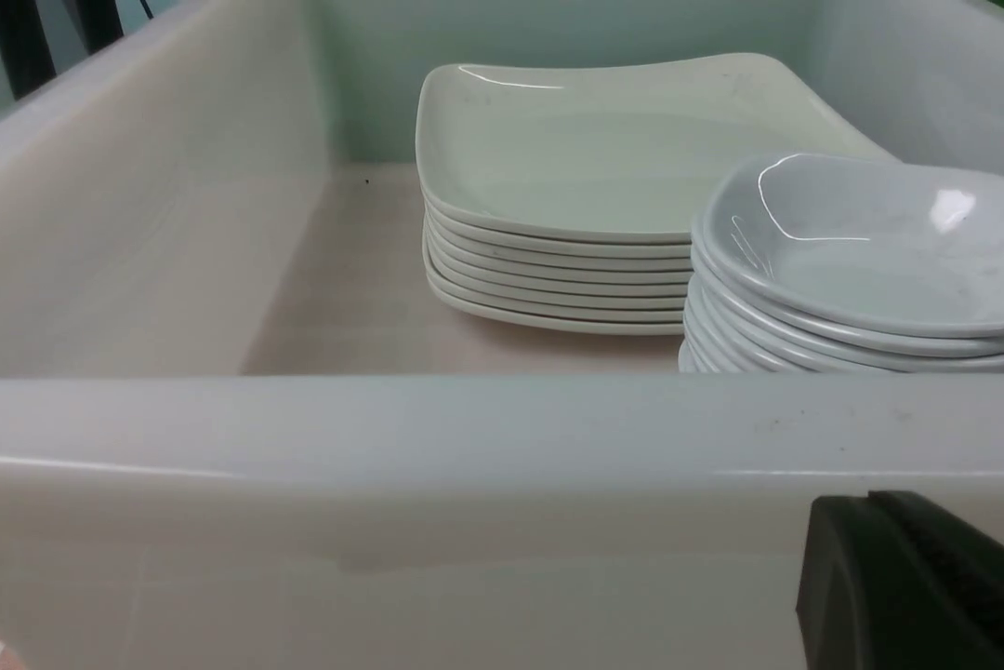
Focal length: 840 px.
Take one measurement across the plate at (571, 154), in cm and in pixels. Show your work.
Real span ≈ 23.5 cm
Edges: (416, 160), (872, 142)
Apparent span = √((872 − 416)² + (160 − 142)²) = 456 px
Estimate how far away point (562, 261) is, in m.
0.369
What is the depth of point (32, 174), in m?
0.253
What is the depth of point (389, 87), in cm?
57.6
